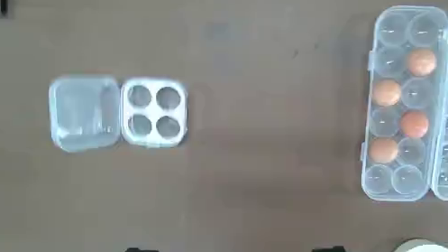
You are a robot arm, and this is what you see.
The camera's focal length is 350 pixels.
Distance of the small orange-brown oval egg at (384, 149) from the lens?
21.6 inches.
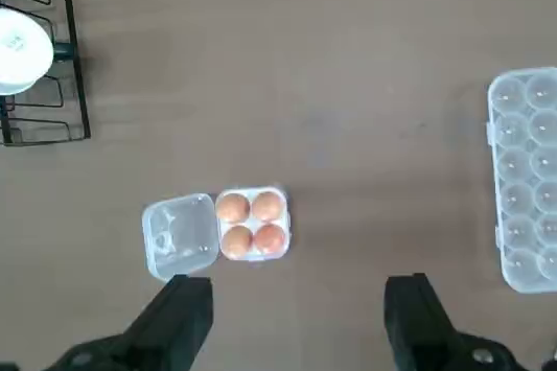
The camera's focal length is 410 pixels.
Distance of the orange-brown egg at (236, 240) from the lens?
22.0 inches.
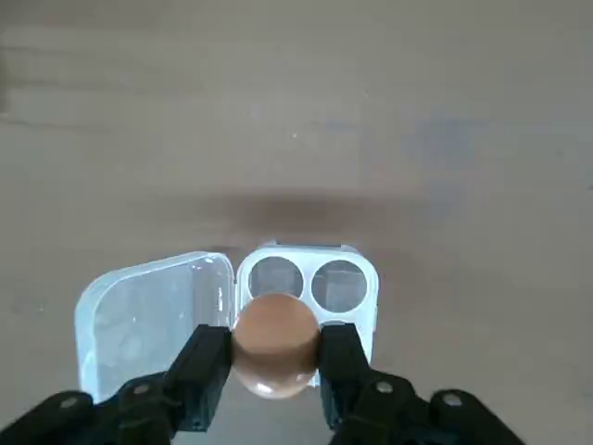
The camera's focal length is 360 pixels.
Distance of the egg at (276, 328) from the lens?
5.1 inches.
